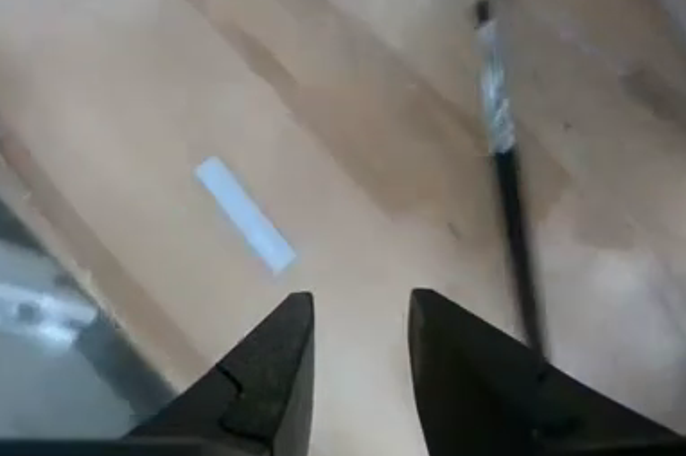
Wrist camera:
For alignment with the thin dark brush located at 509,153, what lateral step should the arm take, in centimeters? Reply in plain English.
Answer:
Seen from the wrist camera, the thin dark brush located at 509,153 is offset from the fingertips by 4.4 centimeters right.
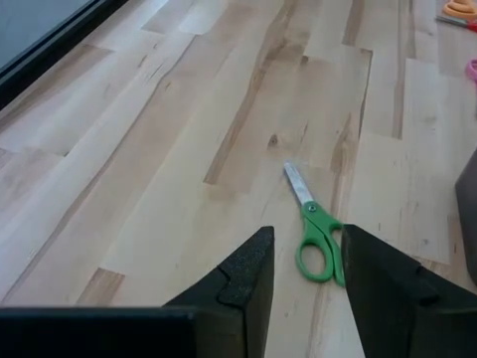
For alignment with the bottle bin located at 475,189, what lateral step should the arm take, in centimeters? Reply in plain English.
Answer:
Seen from the wrist camera, the bottle bin located at 475,189 is offset from the fingertips by 15.2 centimeters right.
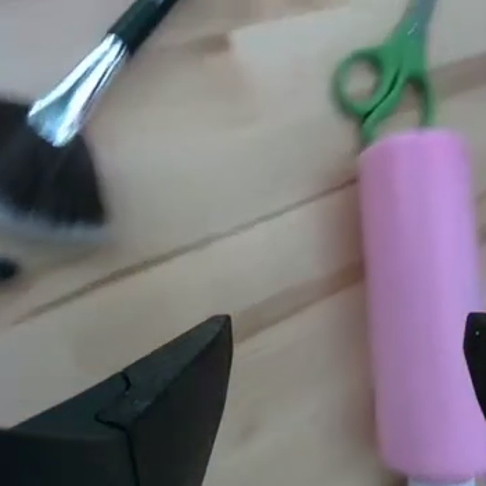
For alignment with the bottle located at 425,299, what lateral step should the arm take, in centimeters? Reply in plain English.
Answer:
Seen from the wrist camera, the bottle located at 425,299 is offset from the fingertips by 3.4 centimeters right.
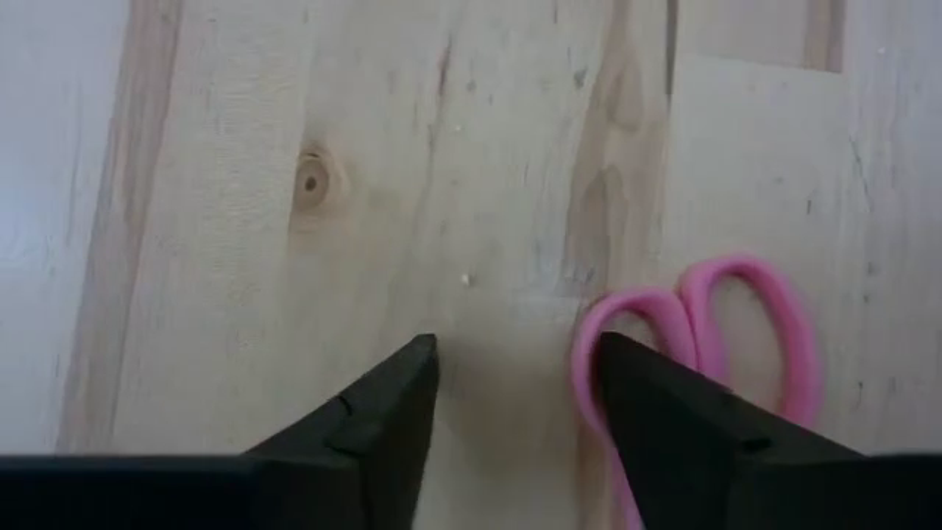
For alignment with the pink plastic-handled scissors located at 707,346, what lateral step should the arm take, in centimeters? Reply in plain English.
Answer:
Seen from the wrist camera, the pink plastic-handled scissors located at 707,346 is offset from the fingertips by 4.2 centimeters right.
